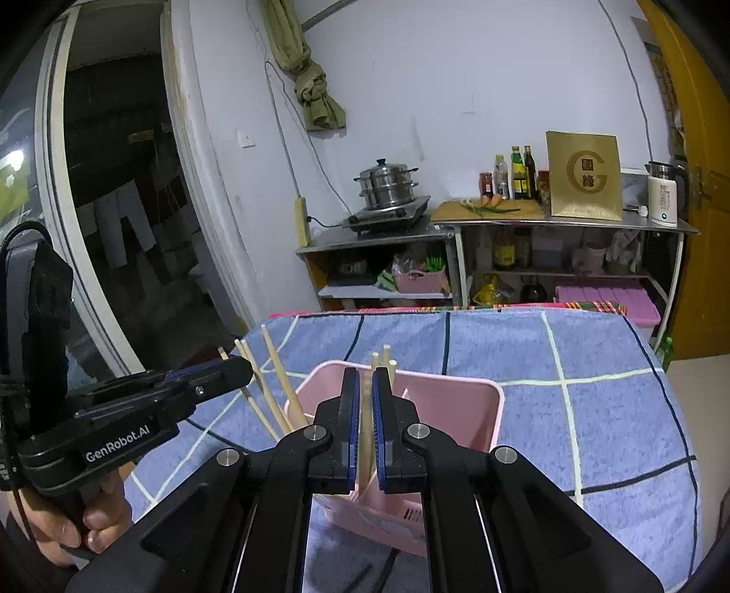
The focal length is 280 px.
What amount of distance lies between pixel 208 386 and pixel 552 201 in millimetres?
1083

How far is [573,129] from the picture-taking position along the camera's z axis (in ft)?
2.77

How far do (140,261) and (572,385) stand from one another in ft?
12.03

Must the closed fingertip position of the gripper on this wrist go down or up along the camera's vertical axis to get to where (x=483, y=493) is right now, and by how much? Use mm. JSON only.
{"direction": "down", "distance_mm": 17}

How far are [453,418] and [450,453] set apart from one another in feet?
0.46

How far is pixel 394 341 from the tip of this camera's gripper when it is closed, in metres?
0.33

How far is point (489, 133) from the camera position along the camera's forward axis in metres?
1.07

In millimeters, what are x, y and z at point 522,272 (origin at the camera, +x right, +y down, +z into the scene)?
(765, -165, 1190)

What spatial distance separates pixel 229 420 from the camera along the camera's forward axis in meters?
0.38

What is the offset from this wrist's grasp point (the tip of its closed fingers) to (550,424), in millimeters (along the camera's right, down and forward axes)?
(207, 96, 113)

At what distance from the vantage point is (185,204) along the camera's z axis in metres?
2.36

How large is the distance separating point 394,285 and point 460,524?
1220mm

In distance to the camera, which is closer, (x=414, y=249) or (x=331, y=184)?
(x=414, y=249)

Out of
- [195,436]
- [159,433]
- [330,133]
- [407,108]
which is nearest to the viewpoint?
[159,433]

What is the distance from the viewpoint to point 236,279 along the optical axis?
1.12 meters

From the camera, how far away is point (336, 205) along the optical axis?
1558 millimetres

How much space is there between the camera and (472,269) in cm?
129.8

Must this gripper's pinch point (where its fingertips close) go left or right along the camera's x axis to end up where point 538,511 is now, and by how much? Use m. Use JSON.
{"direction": "right", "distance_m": 0.042}

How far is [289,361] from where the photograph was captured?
0.48m

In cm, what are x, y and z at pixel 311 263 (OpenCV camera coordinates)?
(-25.8, -21.4, 137.5)

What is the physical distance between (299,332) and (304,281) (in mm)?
874

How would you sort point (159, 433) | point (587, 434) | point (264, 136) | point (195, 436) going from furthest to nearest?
point (264, 136)
point (195, 436)
point (587, 434)
point (159, 433)

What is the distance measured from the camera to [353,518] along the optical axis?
185 millimetres

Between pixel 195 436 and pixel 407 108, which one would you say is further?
pixel 407 108

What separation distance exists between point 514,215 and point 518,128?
570 millimetres

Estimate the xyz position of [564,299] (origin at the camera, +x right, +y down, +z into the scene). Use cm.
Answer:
(88.6, -3.1, 100.6)

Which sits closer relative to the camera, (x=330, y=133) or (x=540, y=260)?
(x=540, y=260)
